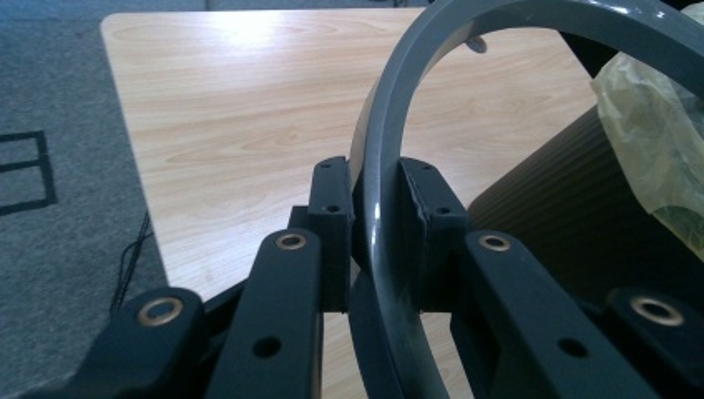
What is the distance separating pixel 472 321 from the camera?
7.6cm

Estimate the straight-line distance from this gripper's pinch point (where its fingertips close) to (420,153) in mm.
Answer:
384

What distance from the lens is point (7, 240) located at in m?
0.81

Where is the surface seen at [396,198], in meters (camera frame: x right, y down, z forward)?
(0.012, 0.000, 0.098)

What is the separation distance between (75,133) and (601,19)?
1.16 metres

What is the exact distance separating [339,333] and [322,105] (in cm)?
27.2

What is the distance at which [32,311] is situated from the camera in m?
0.77

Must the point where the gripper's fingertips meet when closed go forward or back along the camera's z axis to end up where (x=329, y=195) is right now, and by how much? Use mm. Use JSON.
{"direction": "back", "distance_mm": 19}

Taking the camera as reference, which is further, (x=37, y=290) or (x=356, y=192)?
(x=37, y=290)

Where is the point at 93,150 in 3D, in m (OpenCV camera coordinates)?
(-0.684, -0.130, 0.948)

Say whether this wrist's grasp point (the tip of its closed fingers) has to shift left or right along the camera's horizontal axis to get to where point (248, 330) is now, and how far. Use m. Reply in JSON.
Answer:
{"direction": "left", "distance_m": 0.020}

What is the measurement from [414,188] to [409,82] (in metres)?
0.04

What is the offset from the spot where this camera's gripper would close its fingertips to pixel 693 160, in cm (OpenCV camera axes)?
(18.8, -1.7, 9.4)

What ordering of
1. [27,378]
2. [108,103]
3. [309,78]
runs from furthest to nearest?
[108,103] → [27,378] → [309,78]

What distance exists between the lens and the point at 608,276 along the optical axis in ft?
0.90

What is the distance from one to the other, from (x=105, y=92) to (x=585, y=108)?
1198 millimetres

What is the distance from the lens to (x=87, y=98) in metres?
1.00

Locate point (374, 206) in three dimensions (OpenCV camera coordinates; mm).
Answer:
(6, 2, 94)

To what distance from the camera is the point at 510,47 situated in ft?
2.15

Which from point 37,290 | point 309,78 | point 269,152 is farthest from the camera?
point 37,290

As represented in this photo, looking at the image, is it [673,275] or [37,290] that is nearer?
[673,275]

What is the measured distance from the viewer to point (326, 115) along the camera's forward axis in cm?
45.1

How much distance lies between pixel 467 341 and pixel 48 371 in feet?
3.25

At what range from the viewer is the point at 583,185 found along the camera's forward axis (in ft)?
0.95

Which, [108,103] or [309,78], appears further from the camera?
[108,103]

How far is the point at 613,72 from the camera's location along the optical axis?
0.26 m

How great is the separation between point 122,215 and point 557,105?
100.4 cm
